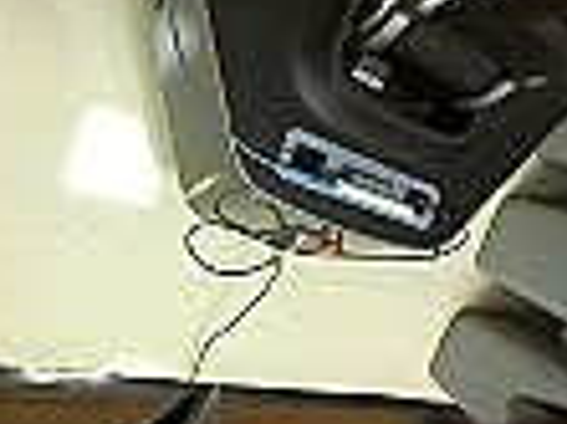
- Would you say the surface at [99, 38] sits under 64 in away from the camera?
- Yes.
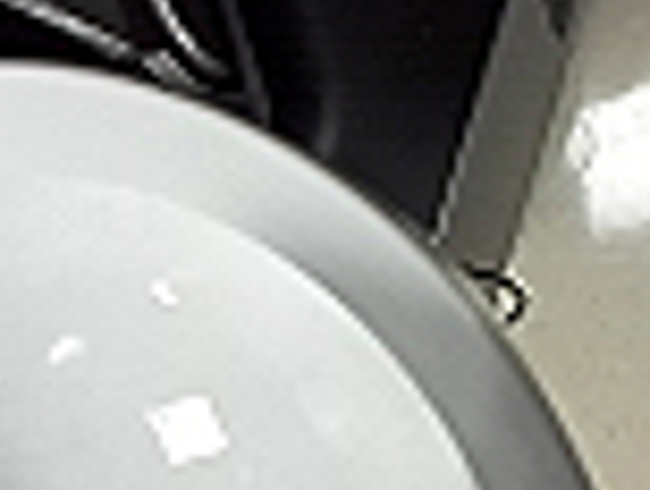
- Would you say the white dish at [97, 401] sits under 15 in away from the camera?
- Yes.
